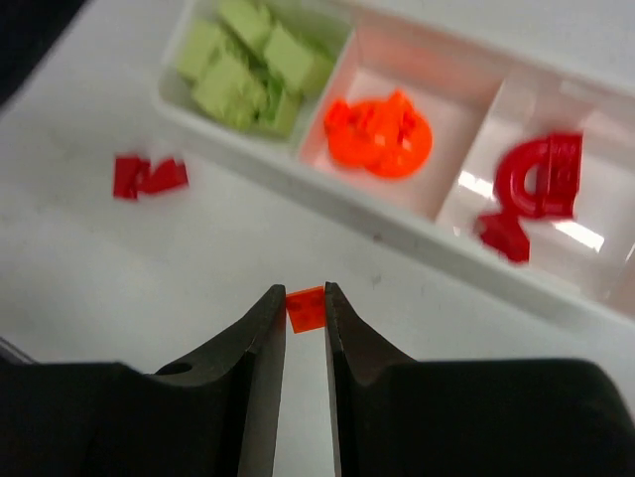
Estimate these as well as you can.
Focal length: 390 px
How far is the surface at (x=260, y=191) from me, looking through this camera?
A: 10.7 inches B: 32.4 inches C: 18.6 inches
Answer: A
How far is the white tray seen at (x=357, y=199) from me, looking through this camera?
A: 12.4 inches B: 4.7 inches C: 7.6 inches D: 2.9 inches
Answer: C
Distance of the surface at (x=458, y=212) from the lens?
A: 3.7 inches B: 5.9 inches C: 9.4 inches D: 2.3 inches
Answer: C
